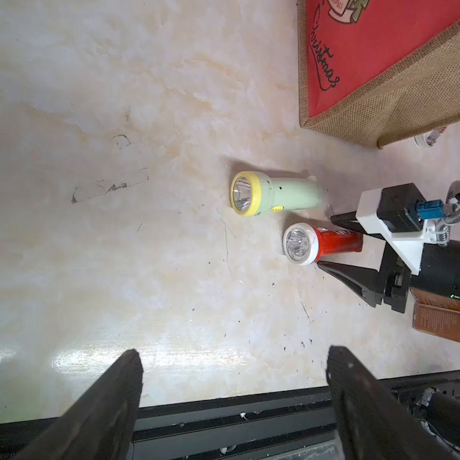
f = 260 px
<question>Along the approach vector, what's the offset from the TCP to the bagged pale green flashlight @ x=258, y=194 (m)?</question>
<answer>Roughly 0.180 m</answer>
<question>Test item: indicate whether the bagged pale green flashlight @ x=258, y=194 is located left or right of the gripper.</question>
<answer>Right</answer>
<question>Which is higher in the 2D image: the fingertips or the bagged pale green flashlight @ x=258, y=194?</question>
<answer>The bagged pale green flashlight @ x=258, y=194</answer>
